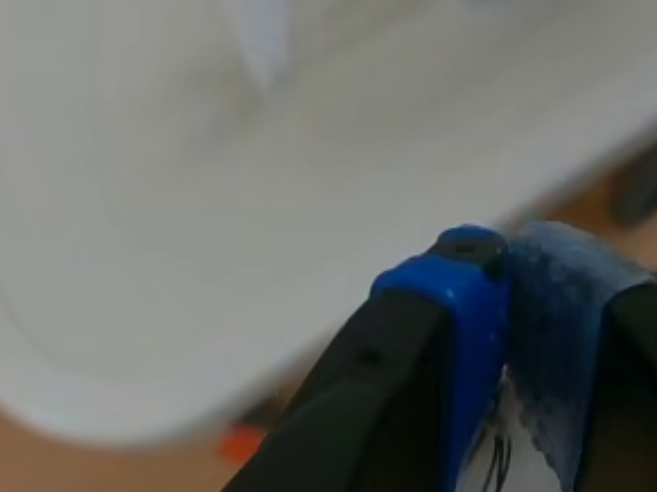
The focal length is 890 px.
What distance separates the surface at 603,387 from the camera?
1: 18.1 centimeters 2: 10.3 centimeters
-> 2: 10.3 centimeters
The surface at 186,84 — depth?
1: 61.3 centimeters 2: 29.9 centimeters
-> 2: 29.9 centimeters
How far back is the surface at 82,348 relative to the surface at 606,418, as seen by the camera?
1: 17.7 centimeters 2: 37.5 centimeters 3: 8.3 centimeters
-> 1: 17.7 centimeters
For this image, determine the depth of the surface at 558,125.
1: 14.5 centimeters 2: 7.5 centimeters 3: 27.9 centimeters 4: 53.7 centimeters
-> 3: 27.9 centimeters
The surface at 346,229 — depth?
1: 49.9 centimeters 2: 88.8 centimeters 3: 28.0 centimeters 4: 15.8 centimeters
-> 3: 28.0 centimeters
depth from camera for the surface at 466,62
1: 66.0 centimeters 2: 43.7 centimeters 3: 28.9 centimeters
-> 3: 28.9 centimeters
